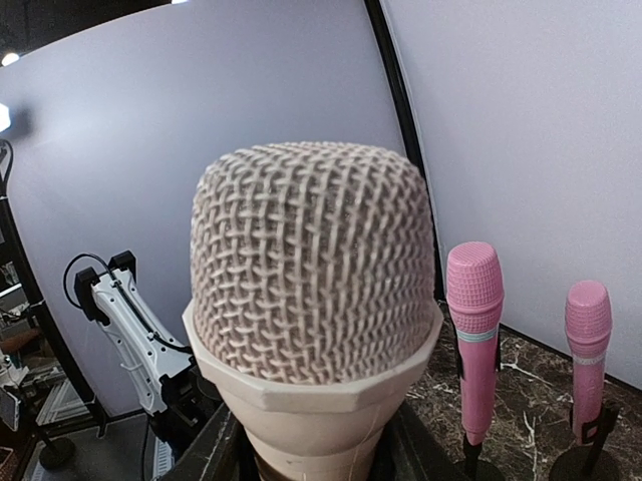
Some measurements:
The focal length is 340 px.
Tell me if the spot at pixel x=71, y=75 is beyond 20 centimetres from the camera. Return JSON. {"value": true}
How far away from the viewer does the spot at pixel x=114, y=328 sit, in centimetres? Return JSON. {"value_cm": 45.5}
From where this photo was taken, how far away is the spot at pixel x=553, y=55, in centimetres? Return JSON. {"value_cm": 41.5}
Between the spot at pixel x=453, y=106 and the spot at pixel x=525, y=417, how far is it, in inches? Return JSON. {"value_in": 25.7}
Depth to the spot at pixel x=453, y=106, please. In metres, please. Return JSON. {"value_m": 0.691}
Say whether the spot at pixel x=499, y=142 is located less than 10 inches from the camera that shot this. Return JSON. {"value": false}
